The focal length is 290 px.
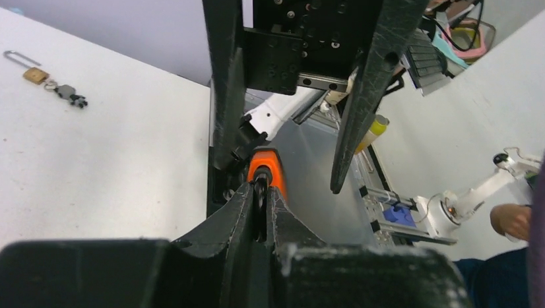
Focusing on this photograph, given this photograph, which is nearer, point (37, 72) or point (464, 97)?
point (37, 72)

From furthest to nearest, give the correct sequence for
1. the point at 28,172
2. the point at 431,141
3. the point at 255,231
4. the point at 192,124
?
1. the point at 431,141
2. the point at 192,124
3. the point at 28,172
4. the point at 255,231

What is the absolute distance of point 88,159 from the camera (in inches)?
19.54

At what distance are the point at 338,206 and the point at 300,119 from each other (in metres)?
0.298

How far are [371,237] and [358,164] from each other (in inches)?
10.53

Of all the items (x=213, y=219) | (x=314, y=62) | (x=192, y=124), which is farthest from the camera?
(x=192, y=124)

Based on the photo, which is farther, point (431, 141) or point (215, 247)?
point (431, 141)

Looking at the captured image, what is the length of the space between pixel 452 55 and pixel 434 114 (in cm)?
47.0

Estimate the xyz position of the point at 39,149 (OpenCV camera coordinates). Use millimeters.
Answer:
(-382, -7, 461)

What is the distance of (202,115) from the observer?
2.355ft

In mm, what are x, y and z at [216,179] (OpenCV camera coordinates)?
(-120, 56, 615)

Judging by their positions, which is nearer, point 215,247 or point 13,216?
point 215,247

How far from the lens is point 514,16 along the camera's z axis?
6.701ft

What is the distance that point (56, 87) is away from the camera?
53.0cm

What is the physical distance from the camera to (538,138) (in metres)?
1.750

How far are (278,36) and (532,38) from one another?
2536 mm

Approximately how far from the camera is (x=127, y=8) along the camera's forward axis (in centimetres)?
65.3

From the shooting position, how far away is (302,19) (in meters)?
0.175

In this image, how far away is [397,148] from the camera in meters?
2.555

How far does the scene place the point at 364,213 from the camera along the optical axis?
86.2 centimetres

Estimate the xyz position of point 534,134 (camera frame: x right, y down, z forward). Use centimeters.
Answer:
(163.2, -11.9, 176.6)

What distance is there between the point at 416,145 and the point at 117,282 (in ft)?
8.795

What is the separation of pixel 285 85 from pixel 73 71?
572 millimetres
